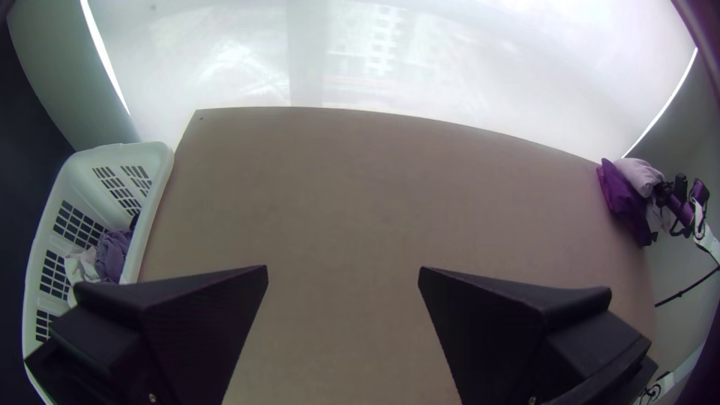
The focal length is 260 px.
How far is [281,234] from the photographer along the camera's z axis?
303mm

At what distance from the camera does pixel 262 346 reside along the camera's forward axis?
9.39 inches

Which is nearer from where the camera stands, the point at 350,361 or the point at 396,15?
the point at 350,361

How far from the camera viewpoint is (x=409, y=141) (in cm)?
39.1

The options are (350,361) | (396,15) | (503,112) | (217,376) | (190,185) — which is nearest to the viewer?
(217,376)

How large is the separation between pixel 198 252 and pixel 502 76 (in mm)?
769

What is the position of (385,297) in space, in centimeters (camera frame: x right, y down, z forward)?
(4.9, 10.1, 27.6)

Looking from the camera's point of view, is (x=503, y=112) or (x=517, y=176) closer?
(x=517, y=176)

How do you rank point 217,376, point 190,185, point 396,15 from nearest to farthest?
point 217,376, point 190,185, point 396,15

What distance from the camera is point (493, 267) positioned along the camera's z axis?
0.984ft

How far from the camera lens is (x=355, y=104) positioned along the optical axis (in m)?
0.64

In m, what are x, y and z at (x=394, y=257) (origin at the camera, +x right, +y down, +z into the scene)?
(0.062, 0.059, 0.299)

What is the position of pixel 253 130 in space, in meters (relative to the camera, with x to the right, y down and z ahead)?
(-0.138, -0.121, 0.378)

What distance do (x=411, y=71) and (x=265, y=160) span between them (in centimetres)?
43.2

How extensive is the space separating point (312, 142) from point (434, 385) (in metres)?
0.36

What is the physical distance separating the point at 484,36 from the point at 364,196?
1.686 ft

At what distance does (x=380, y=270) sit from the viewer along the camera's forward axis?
0.954ft

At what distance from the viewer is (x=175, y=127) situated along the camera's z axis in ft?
2.14

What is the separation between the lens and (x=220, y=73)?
528 millimetres

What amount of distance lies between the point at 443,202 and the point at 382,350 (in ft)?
0.70

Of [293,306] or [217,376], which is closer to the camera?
[217,376]

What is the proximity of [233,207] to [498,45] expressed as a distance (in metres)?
0.68

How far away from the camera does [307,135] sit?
380mm
